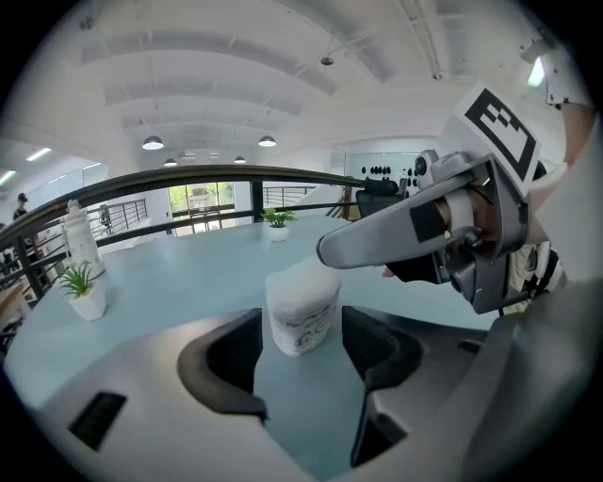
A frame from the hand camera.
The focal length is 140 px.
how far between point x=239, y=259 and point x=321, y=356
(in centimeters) 26.0 cm
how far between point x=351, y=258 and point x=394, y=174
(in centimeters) 550.5 cm
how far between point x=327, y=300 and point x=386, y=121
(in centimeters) 389.8 cm
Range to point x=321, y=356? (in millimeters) 121 mm
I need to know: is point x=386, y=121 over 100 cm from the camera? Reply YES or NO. YES
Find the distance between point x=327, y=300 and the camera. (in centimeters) 11.2 cm
